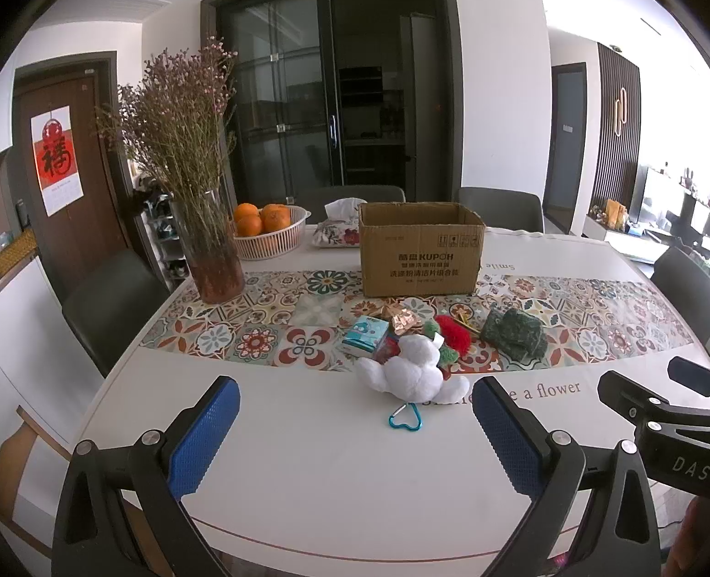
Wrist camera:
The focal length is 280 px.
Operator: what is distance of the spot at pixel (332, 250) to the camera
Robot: Looks like 75.5 cm.
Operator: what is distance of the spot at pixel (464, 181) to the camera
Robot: Looks like 152.7 cm.
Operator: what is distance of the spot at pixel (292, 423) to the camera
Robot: Looks like 34.4 cm.
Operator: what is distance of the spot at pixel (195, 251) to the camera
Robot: Looks like 51.4 cm.
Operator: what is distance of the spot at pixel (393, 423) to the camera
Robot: Looks like 33.7 cm.
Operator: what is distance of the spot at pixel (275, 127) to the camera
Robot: Looks like 156.0 cm.
